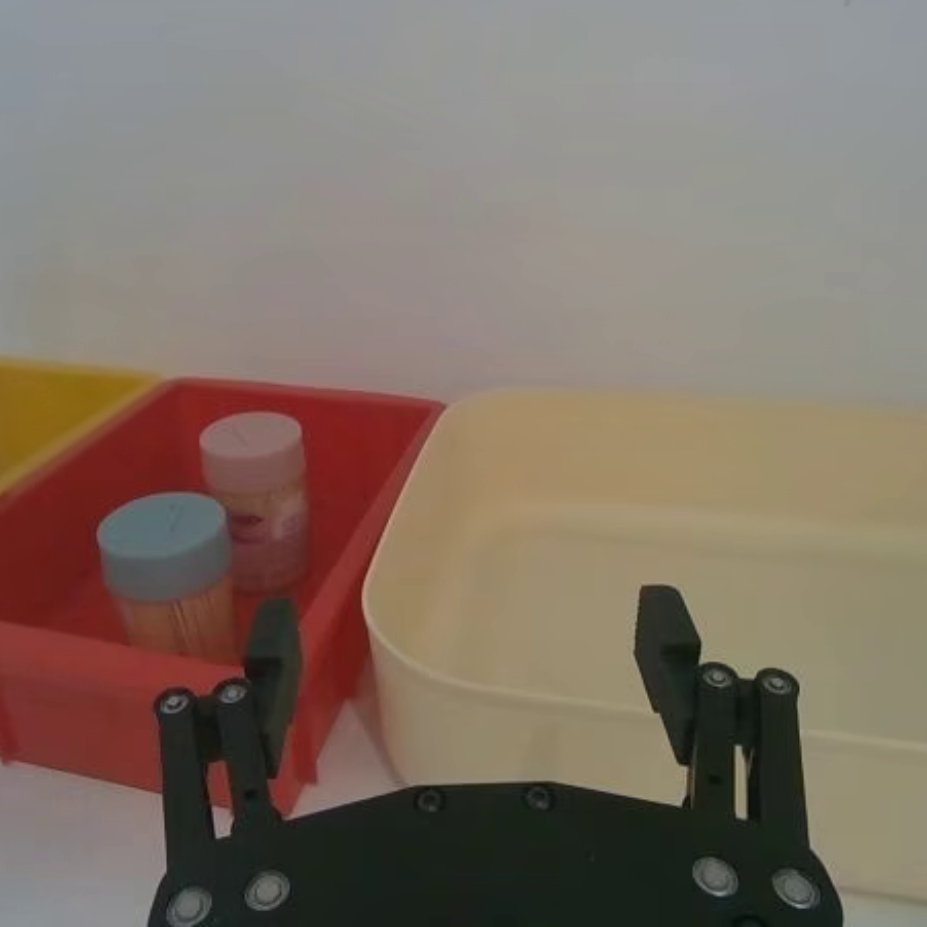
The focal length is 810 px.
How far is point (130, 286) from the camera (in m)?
0.549
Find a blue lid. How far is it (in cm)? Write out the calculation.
Location: (163, 545)
Endpoints: (102, 558), (228, 536)
Size in the image = sqrt((228 - 102)^2 + (558 - 536)^2) = 128 px
Actual size: about 4.6 cm
Distance from the camera = focal length * actual size / size in the image = 810 * 4.6 / 128 = 29.1 cm
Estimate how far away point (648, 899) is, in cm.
9.7
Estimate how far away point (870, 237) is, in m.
0.432
